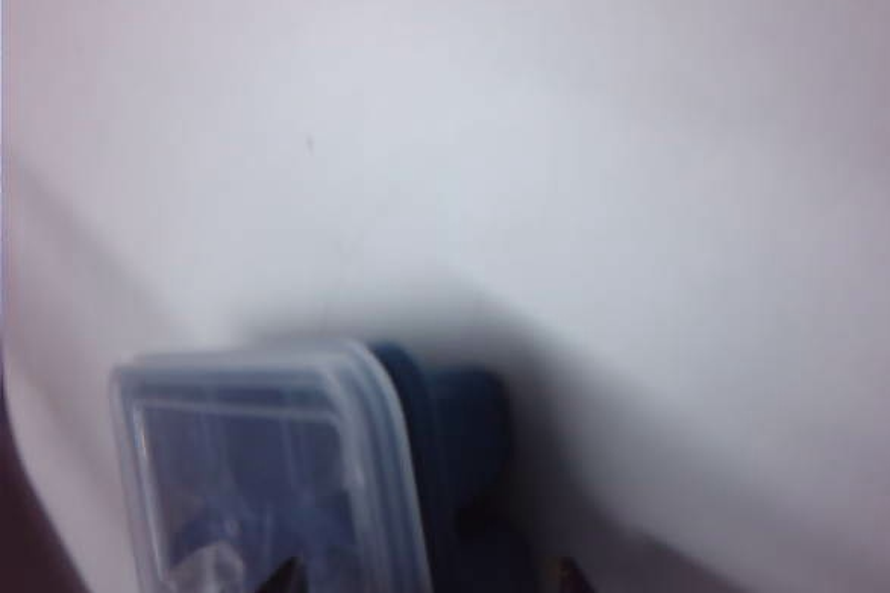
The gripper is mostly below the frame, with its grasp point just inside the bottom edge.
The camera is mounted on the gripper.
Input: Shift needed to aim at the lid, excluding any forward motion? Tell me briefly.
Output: About 2.7 cm left and 0.3 cm up.
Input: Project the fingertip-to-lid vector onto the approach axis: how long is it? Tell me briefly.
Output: Still 2.1 cm.
